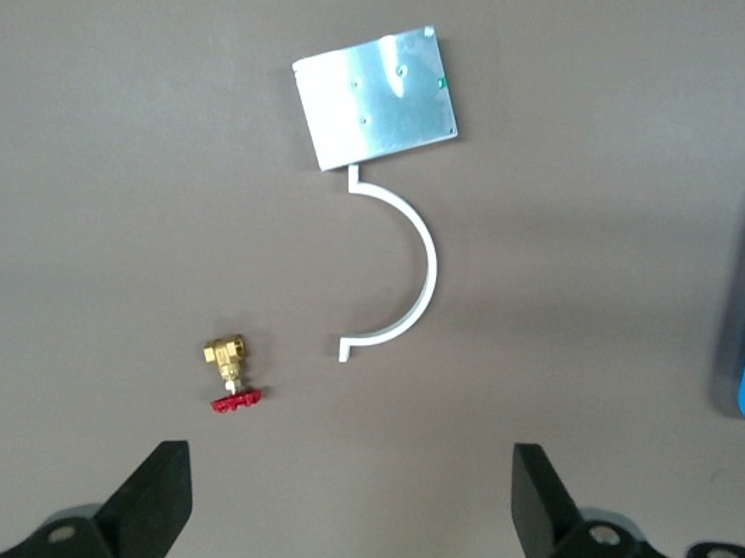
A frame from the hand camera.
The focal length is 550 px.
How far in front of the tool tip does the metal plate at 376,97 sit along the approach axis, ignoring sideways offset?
13.6in.
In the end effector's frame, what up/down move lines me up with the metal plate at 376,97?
7.3in up.
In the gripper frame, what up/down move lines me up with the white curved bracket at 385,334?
1.6in down.
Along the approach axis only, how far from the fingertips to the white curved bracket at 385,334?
15.1in.
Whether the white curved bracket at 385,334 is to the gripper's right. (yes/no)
Yes.
